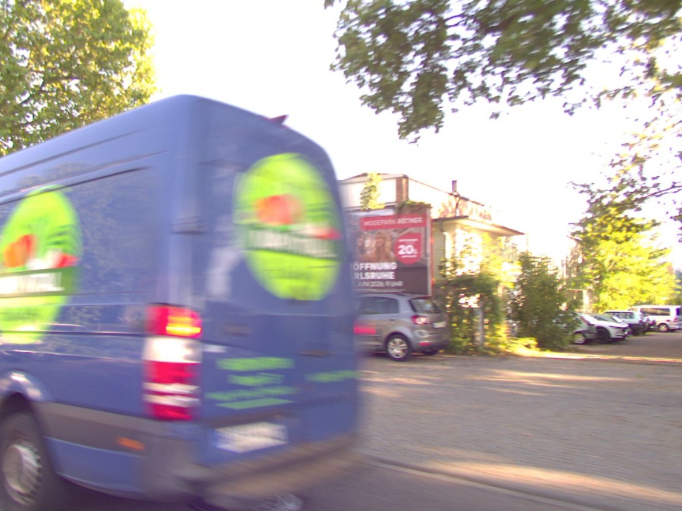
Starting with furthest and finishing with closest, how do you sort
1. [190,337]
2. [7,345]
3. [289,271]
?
[7,345]
[190,337]
[289,271]

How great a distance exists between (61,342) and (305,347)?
1722 millimetres

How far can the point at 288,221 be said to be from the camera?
2.44 meters

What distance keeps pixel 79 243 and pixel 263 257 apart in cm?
149

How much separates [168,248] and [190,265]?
21 centimetres

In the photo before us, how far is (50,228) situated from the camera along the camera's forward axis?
3534mm

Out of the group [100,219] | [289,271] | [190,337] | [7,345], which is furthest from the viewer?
[7,345]

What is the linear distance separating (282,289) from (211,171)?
80cm

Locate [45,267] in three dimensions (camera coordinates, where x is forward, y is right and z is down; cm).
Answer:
(349, -190, 7)

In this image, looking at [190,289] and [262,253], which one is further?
[190,289]

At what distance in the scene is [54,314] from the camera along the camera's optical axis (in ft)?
10.9

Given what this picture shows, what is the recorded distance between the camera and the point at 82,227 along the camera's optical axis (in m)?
3.31

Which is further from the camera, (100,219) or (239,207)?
(100,219)

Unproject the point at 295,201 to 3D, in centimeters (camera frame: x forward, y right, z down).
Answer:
(246, -19, -22)

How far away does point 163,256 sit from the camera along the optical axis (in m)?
2.85

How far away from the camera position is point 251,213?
2.60m

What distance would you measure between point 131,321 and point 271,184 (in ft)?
3.51

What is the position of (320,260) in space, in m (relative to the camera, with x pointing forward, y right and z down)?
(2.45, -0.09, 0.02)

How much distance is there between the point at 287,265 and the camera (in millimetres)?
2407

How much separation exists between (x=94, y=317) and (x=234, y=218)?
3.64 feet

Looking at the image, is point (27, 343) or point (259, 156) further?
point (27, 343)

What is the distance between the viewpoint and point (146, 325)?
2832 millimetres

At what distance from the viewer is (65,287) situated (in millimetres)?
3277
